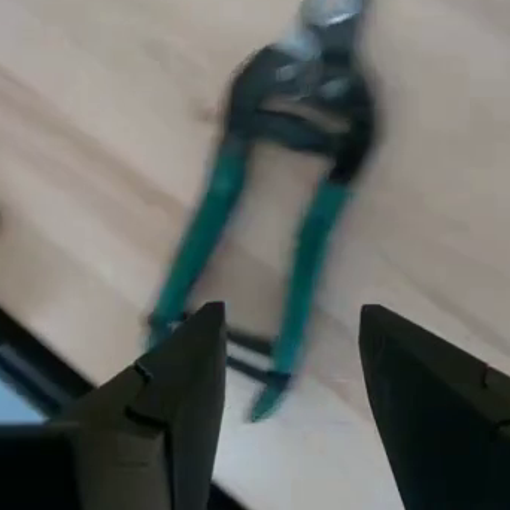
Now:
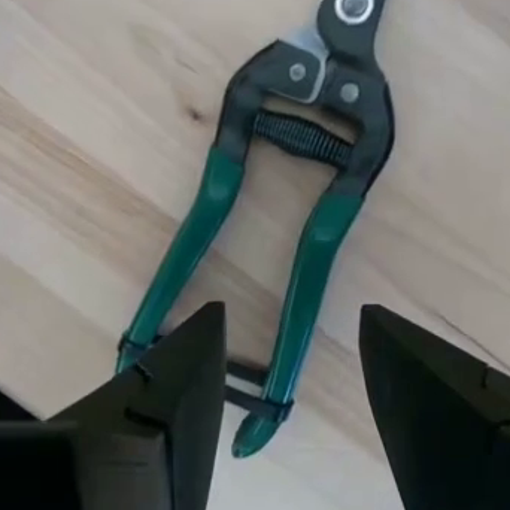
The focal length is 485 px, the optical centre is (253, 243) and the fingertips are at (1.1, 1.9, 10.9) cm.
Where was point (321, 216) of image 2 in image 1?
[317, 204]
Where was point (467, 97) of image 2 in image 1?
[450, 85]
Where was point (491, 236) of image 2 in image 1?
[482, 218]
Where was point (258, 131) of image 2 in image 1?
[256, 129]
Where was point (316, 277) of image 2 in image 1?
[314, 263]
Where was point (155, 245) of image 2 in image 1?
[177, 232]
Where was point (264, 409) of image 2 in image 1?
[273, 379]
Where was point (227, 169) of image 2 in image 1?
[230, 164]
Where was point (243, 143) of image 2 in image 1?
[244, 141]
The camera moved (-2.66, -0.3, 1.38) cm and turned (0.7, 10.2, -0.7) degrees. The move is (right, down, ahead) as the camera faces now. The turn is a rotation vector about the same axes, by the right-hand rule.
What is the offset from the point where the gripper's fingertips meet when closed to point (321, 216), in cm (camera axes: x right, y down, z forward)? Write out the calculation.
In image 1: (317, 204)
Lens distortion: small
With the camera's turn undone = (317, 204) rotated by (-0.7, -10.2, 0.7) degrees = (231, 210)
Disparity in x = 231 - 321 = -90 px
Pixels from centre = 231 - 253 = -22 px
Depth = (focal length * move right - pixels from centre * move ahead) / disparity = (485 * (-2.66) - (-22) * 1.38) / (-90) = (-1290.1 - (-30.36)) / (-90) = -1259.74 / (-90) = 14.0 cm
Right of the camera = (x - centre x) * depth / focal length = (321 - 253) * 14.0 / 485 = 2.0 cm
Down from the camera = (y - centre y) * depth / focal length = (216 - 243) * 14.0 / 485 = -0.8 cm
From the fingertips = (right, down, depth) - fingertips = (2.0, -0.8, 14.0) - (1.1, 1.9, 10.9) = (0.9, -2.7, 3.1) cm
If I closed now, would that point be between the fingertips? no
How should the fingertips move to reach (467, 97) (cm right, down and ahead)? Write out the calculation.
In image 1: (450, 85)
Lens distortion: small
With the camera's turn undone = (450, 85) rotated by (-0.7, -10.2, 0.7) degrees = (356, 102)
Disparity in x = 356 - 467 = -111 px
Pixels from centre = 356 - 253 = 103 px
Depth = (focal length * move right - pixels from centre * move ahead) / disparity = (485 * (-2.66) - 103 * 1.38) / (-111) = (-1290.1 - 142.14) / (-111) = -1432.24 / (-111) = 12.9 cm
Right of the camera = (x - centre x) * depth / focal length = (467 - 253) * 12.9 / 485 = 5.7 cm
Down from the camera = (y - centre y) * depth / focal length = (97 - 243) * 12.9 / 485 = -3.9 cm
From the fingertips = (right, down, depth) - fingertips = (5.7, -3.9, 12.9) - (1.1, 1.9, 10.9) = (4.6, -5.8, 2.0) cm
If I closed now, would that point be between the fingertips? no
